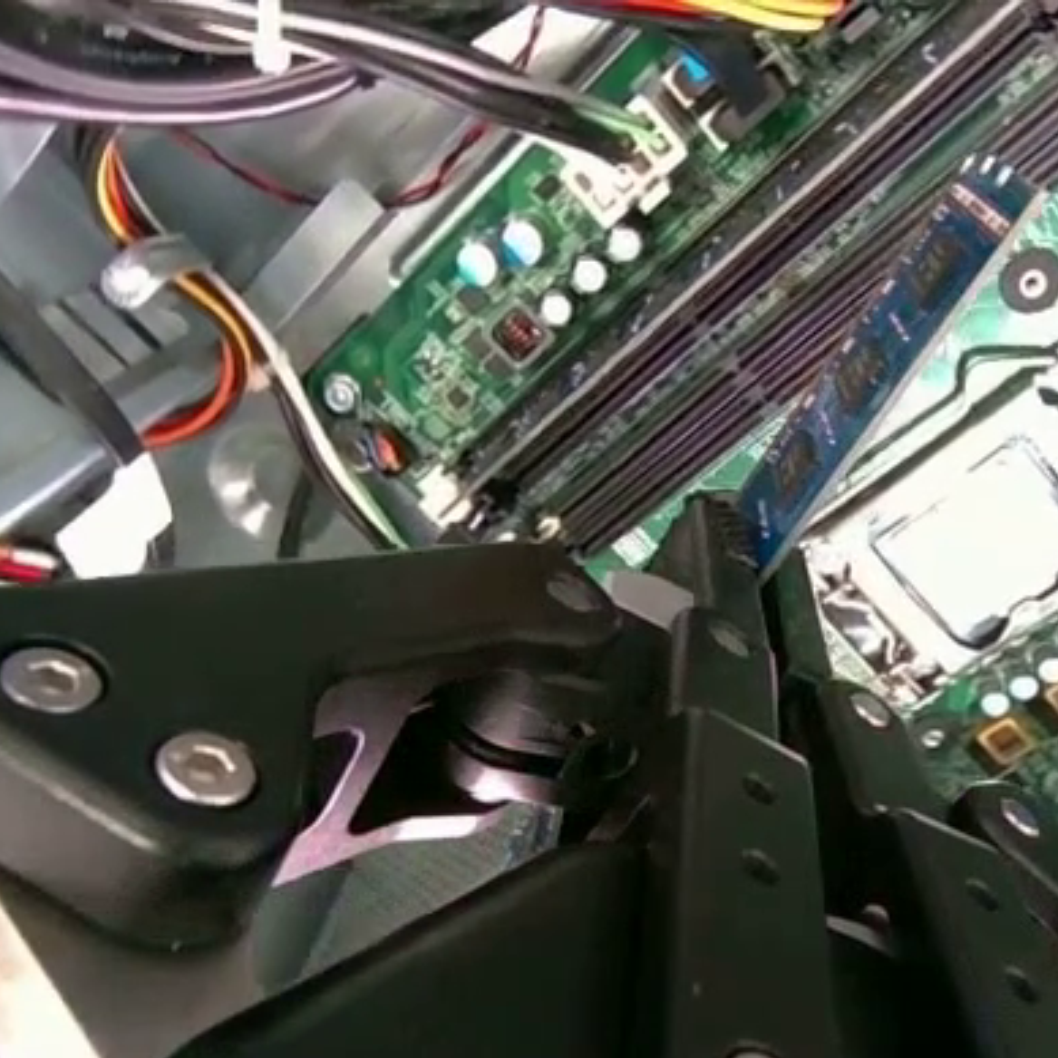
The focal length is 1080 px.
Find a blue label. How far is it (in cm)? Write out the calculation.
Position in the image: (901, 325)
Edges: (756, 533), (1005, 166)
Size in pixels = sqrt((1005 - 756)^2 + (533 - 166)^2) = 443 px
Real size ≈ 5.8 cm
Depth = focal length * real size / size in pixels = 1080 * 5.8 / 443 = 14.1 cm
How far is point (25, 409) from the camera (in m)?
0.16
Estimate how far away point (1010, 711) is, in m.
0.25
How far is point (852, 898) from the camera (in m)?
0.10
